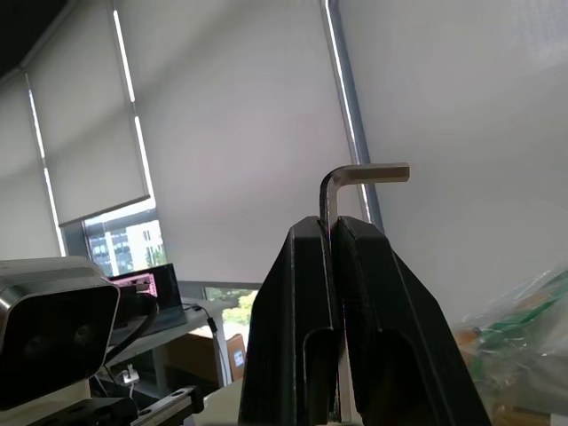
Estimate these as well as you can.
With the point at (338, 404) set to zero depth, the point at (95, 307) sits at 5.6 cm.
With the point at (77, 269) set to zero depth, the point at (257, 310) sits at -6.9 cm.
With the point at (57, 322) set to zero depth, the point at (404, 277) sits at -5.3 cm.
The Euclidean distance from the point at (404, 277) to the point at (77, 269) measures 12.4 cm.
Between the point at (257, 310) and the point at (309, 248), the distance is 1.7 cm.
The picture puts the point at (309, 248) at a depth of 7.4 cm.
